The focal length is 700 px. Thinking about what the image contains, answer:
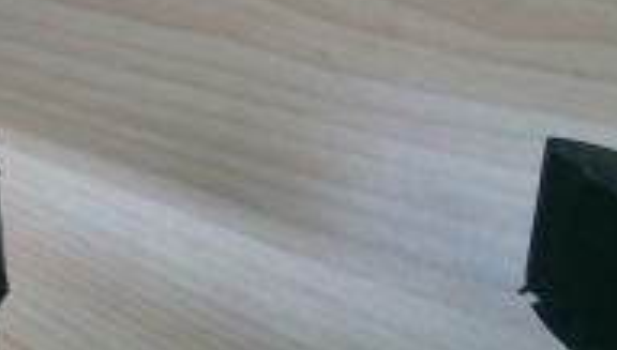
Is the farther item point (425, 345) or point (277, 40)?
point (277, 40)

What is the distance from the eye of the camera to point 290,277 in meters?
0.142

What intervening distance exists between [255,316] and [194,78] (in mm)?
60

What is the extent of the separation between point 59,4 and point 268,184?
0.255 ft

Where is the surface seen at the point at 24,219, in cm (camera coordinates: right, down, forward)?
(-6.2, 1.0, 14.7)

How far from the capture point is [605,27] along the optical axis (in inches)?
6.86

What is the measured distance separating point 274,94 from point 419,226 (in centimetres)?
4.4

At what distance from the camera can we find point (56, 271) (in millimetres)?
141

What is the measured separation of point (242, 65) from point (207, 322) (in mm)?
63

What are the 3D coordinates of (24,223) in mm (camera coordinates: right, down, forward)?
(-62, 11, 146)

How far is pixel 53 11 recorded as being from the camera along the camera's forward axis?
17.5 centimetres

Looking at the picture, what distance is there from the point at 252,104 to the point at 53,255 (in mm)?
56

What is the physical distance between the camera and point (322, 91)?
0.537ft

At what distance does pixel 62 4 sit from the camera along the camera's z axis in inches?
6.93

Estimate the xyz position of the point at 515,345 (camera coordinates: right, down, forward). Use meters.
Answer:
(0.037, 0.031, 0.138)

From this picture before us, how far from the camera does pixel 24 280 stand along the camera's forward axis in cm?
14.0

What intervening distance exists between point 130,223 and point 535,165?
0.284ft

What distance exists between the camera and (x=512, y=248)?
14.7 cm

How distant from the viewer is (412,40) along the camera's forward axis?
6.75 inches
